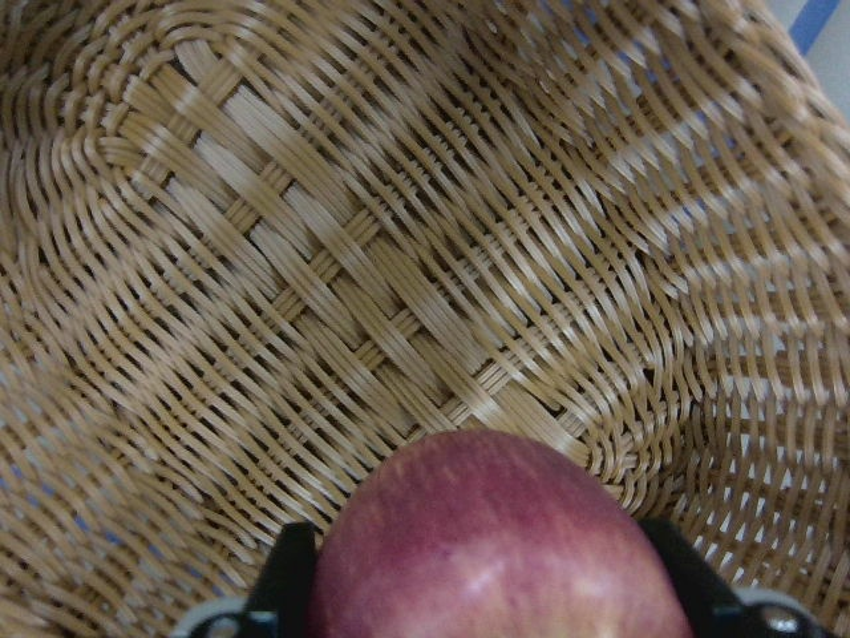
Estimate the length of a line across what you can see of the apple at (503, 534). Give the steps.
Real size ≈ 6.7 cm
Edges: (327, 534), (643, 534)
Apparent size = 643 − 327 = 316 px
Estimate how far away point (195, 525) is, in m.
0.205
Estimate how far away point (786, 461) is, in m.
0.198
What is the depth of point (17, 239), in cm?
19.2
